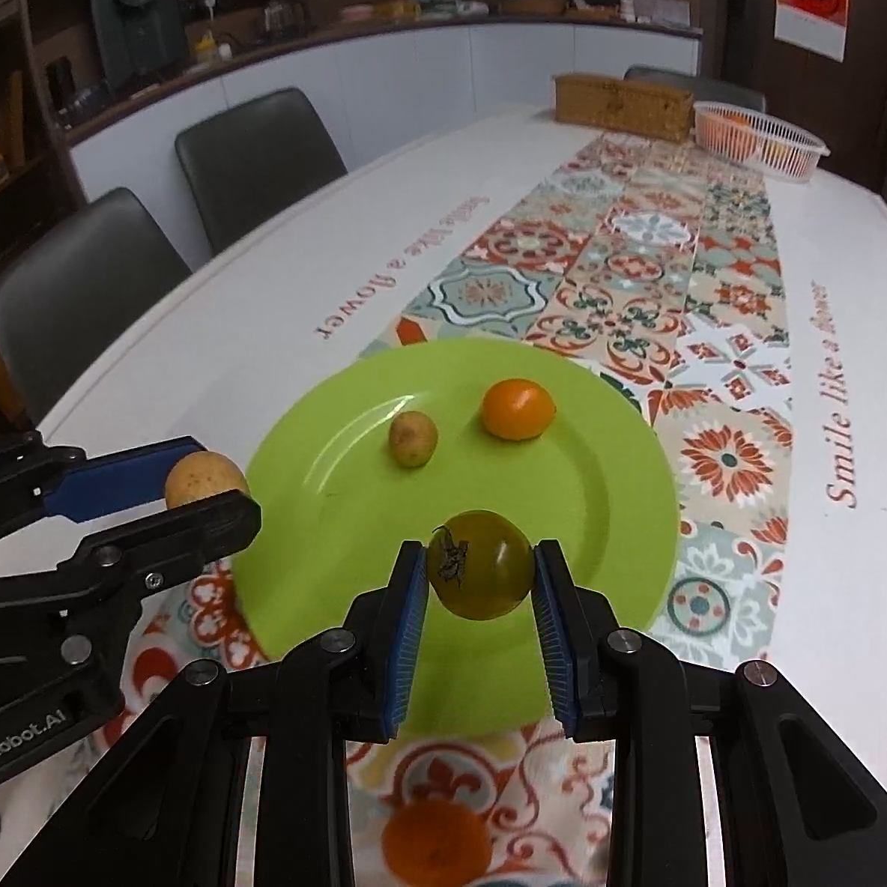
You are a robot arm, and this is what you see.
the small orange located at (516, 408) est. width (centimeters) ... 4
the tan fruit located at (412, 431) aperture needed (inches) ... 1
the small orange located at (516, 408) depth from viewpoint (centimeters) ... 23
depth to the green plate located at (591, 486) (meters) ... 0.22
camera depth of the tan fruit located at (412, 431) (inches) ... 9
